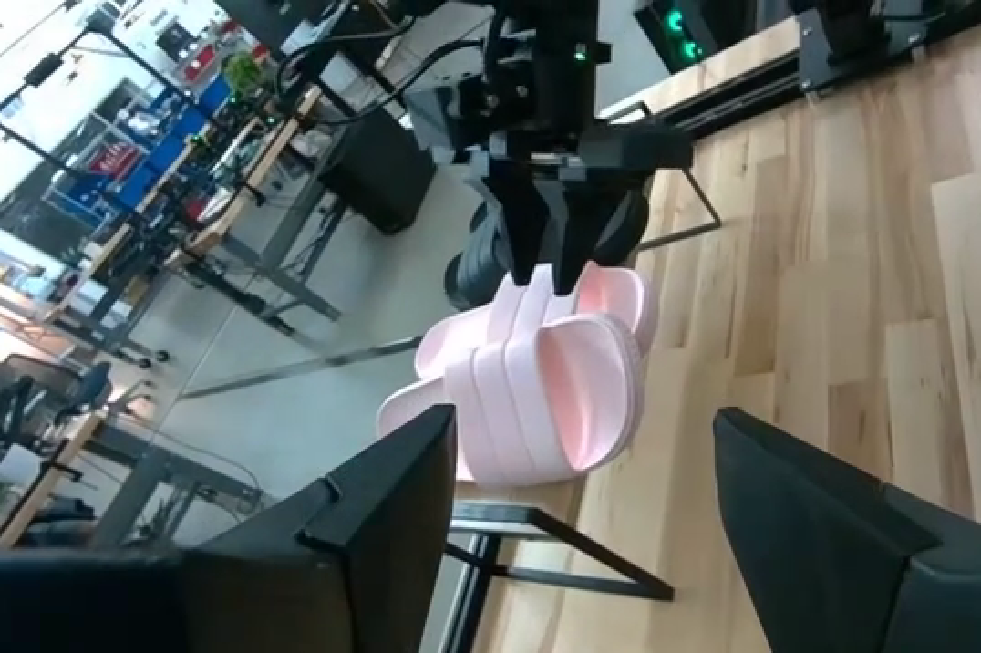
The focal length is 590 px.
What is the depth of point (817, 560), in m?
0.071
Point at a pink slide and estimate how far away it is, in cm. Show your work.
Location: (542, 389)
Endpoints: (492, 344), (540, 482)
Span in pixels = sqrt((540 - 492)^2 + (482 - 344)^2) = 146 px
Real span: about 9.8 cm
Depth = focal length * real span / span in pixels = 590 * 9.8 / 146 = 39.6 cm
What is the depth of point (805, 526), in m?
0.074
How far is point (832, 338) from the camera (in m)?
0.505
